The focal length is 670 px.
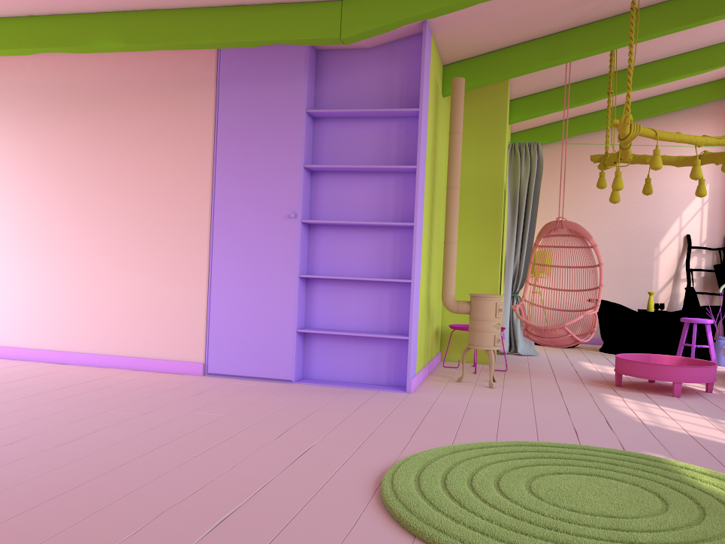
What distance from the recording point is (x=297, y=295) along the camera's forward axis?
5.71 m

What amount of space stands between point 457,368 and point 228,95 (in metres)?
3.59

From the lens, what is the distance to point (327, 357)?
5.89m

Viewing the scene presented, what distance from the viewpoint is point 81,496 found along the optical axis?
9.14 feet

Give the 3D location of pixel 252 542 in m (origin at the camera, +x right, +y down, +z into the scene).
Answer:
(-0.40, 0.98, 2.40)

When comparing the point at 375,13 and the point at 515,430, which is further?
the point at 375,13

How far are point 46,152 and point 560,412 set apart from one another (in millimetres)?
5138

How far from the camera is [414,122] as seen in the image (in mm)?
5729

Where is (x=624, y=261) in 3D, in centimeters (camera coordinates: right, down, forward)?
(402, -16, 1024)

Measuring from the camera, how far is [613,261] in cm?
1028

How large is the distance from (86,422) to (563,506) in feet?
9.23

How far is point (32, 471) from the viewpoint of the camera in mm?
3079

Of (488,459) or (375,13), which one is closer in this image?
(488,459)

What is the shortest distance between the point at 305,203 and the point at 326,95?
981mm

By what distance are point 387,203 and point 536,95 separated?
3.67 m

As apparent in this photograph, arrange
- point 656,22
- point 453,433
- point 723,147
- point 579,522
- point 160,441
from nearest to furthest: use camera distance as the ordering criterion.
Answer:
point 579,522 < point 160,441 < point 453,433 < point 656,22 < point 723,147

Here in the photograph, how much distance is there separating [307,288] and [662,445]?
10.2ft

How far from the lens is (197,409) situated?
4549 mm

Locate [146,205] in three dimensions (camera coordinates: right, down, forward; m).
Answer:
(-1.95, -0.60, 6.04)

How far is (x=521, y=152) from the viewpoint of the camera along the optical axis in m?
8.81

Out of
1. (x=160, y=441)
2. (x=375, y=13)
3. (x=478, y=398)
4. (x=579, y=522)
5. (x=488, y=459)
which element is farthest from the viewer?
(x=478, y=398)

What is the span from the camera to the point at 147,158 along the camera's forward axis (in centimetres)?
604

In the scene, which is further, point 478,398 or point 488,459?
point 478,398
